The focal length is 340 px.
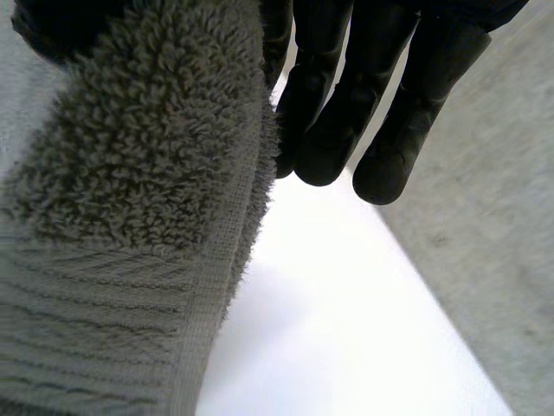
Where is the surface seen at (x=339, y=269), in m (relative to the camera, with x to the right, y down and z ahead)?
(0.105, 0.102, 0.543)

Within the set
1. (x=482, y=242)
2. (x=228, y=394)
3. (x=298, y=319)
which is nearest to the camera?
(x=228, y=394)

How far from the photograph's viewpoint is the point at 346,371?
0.433 meters

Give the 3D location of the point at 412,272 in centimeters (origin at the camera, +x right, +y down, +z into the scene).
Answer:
(27.4, 13.4, 67.4)

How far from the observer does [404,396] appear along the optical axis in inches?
18.45

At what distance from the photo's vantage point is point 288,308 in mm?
436

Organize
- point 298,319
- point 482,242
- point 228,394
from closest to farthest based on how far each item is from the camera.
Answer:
point 228,394 < point 298,319 < point 482,242

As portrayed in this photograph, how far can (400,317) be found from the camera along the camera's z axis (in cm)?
56.4

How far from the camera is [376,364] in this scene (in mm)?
472

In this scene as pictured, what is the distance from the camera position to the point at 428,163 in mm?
659

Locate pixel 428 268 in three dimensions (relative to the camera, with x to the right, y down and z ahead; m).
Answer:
(0.309, 0.126, 0.676)

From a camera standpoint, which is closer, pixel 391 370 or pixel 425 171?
pixel 391 370

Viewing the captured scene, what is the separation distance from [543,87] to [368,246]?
14.53 inches

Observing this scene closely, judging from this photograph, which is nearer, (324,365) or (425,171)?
(324,365)

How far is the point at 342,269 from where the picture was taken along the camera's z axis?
547 millimetres

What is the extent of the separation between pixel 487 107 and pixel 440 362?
1.437ft

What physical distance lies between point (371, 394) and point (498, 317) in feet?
1.048

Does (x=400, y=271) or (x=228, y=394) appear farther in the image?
(x=400, y=271)

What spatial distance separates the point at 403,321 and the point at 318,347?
210 millimetres

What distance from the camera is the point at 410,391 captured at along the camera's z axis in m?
0.481

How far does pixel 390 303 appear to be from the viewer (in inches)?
22.52

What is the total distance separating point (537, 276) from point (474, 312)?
0.126 metres

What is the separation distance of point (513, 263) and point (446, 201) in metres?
0.150
